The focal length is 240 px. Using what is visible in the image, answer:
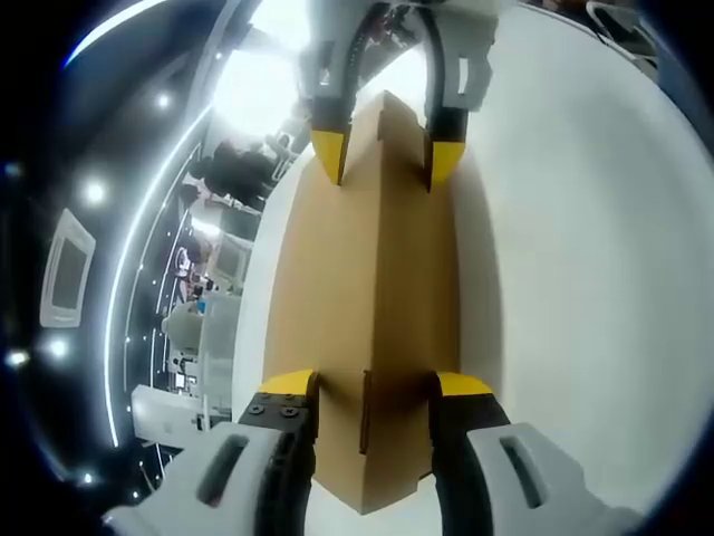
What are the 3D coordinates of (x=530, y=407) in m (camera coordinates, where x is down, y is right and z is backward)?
(0.086, 0.103, -0.105)

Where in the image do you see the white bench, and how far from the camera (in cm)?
(569, 257), 11.2 cm

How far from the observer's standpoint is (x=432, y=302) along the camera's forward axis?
13.8cm

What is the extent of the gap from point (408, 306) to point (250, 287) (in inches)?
31.22

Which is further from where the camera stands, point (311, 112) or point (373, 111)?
point (373, 111)

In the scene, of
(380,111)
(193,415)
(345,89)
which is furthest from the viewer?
(193,415)

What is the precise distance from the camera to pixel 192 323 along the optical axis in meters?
1.970

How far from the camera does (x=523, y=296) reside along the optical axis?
133 millimetres

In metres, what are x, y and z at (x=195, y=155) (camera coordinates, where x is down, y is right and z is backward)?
(-2.586, -3.875, -3.728)

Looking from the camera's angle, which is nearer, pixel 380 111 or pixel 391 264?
pixel 391 264

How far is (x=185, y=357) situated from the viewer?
3.977 metres

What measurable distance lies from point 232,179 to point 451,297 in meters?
2.912

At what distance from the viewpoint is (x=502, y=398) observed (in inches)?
4.81

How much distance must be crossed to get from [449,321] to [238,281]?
238.2cm

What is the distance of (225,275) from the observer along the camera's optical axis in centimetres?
204.7

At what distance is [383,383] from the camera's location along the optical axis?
9.9 cm

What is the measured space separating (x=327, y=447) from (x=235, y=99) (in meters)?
5.416

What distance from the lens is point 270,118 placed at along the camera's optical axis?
3613 mm
